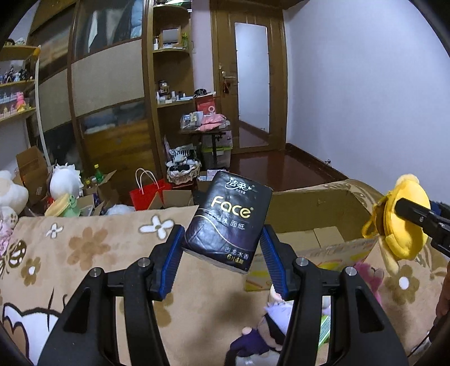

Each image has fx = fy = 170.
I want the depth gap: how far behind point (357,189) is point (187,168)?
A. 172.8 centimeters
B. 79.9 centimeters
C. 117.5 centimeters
B
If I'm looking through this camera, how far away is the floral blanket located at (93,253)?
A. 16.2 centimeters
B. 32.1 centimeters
B
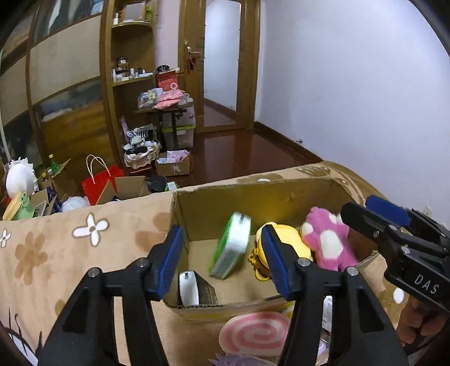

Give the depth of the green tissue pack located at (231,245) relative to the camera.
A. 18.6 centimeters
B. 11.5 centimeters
A
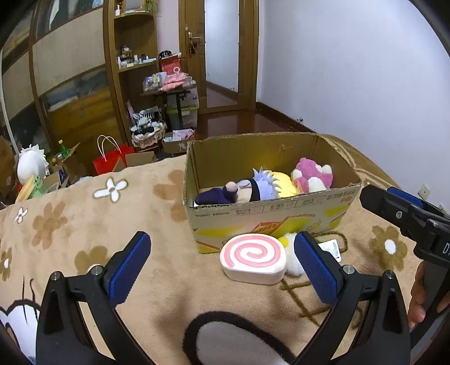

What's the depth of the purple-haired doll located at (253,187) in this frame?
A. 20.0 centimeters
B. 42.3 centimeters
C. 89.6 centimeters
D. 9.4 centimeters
A
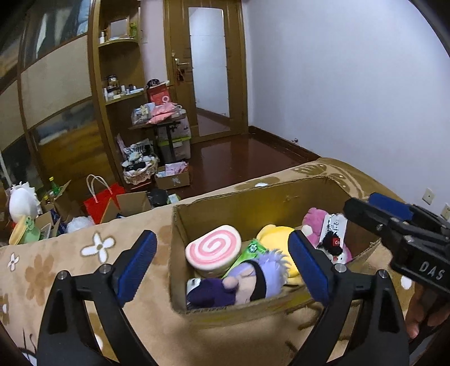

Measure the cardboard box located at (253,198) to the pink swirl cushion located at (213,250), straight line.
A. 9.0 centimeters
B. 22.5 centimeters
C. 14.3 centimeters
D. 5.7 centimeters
A
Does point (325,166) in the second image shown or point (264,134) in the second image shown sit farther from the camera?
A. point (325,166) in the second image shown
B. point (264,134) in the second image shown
B
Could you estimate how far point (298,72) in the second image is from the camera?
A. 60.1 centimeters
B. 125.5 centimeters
B
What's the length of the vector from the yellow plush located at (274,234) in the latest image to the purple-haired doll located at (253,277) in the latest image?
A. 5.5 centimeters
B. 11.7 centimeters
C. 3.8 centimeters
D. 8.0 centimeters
B
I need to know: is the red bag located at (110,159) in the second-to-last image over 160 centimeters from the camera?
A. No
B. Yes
A
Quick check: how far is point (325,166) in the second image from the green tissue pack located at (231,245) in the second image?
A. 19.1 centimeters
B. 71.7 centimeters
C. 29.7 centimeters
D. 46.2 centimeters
D
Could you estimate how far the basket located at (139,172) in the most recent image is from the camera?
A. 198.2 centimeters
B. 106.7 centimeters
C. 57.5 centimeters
B
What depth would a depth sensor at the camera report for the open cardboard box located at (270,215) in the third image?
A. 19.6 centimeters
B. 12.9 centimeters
A
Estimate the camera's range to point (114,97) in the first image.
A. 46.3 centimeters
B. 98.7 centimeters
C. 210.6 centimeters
B
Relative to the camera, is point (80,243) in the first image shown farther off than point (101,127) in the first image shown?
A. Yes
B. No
B
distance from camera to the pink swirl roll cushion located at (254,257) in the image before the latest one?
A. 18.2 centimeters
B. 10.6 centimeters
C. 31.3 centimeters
A
